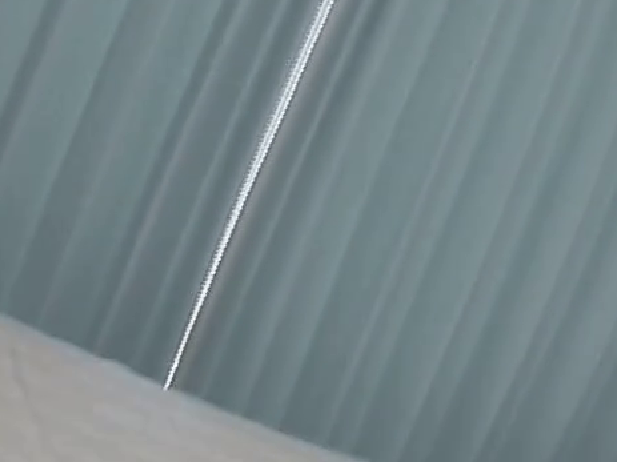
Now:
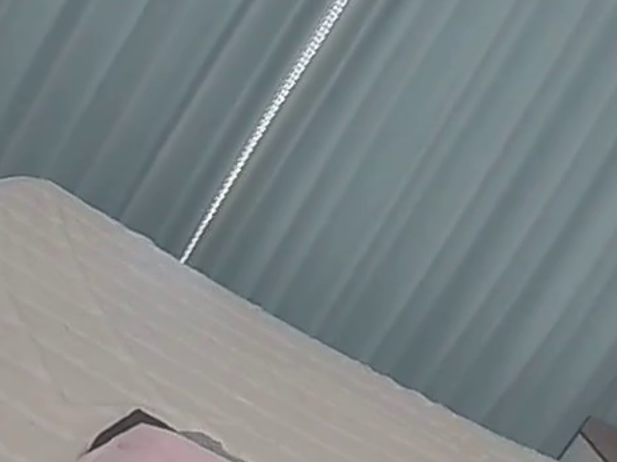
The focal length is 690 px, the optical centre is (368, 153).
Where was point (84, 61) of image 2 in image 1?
[26, 173]
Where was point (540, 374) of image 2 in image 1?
[581, 435]
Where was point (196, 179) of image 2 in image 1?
[169, 286]
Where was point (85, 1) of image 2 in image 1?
[18, 106]
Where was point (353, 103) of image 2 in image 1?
[330, 174]
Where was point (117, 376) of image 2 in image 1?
out of view
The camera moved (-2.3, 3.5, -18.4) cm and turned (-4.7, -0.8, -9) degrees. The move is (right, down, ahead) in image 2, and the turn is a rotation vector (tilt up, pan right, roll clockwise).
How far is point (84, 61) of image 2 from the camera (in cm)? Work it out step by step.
Match in image 1: (26, 173)
Lens distortion: too large to triangulate
Depth ≈ 157.3 cm
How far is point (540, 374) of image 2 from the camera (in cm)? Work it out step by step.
Match in image 1: (581, 435)
Lens distortion: too large to triangulate
Depth ≈ 184.8 cm
